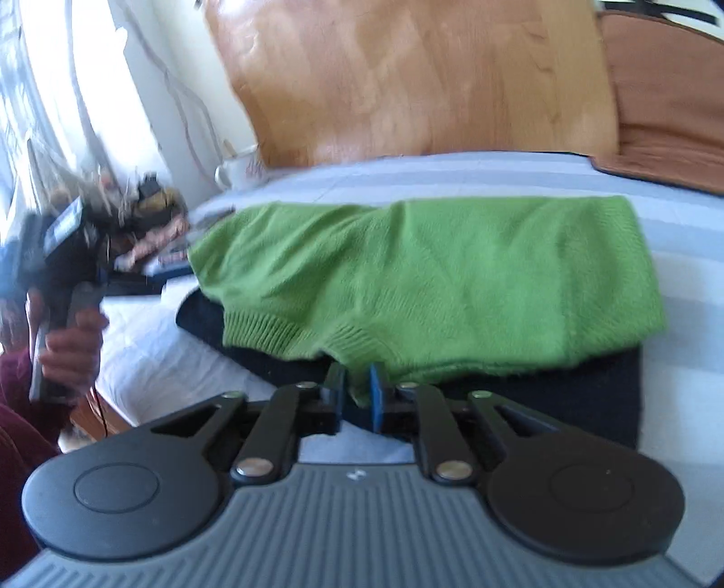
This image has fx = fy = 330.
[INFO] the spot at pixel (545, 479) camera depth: 47 millimetres.
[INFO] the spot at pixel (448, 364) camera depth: 167 millimetres.
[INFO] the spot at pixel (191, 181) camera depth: 825 millimetres.
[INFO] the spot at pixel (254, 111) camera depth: 680 millimetres.
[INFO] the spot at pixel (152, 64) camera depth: 625 millimetres.
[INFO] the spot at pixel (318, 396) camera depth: 97 millimetres.
